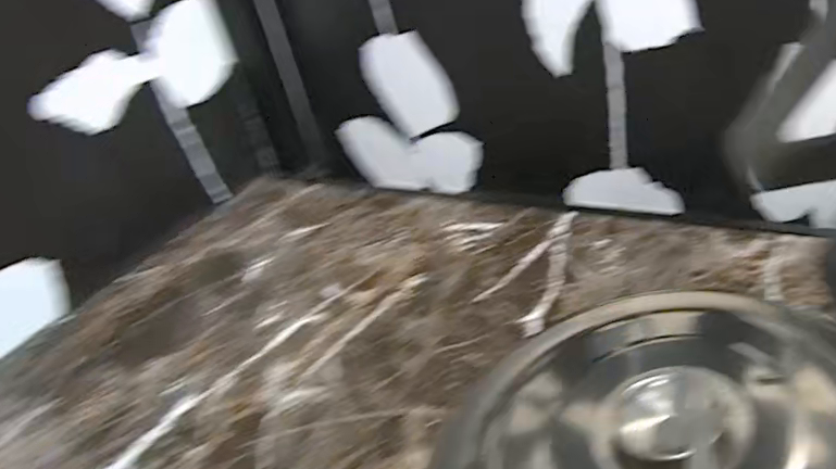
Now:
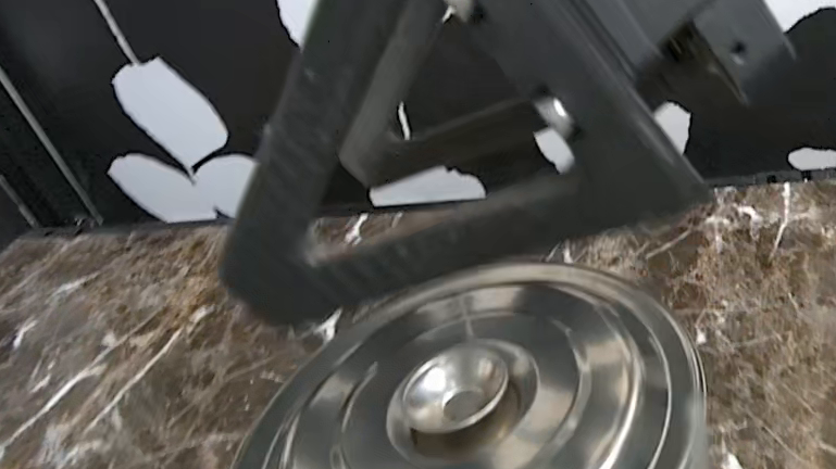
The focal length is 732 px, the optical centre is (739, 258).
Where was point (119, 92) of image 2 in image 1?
[362, 59]
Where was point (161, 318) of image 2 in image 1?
[377, 279]
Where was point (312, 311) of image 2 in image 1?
moved
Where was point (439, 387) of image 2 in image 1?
[654, 409]
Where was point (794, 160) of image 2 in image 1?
out of view
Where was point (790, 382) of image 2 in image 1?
out of view
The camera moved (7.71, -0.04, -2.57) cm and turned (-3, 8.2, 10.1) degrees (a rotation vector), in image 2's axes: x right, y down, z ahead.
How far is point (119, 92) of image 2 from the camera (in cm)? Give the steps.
In image 1: (362, 59)
Lens distortion: small, but non-square pixels can throw off triangulation
Depth by eye: about 62.6 cm
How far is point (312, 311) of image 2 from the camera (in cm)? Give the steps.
In image 1: it moved, so can't triangulate
Depth by eye: about 12.6 cm
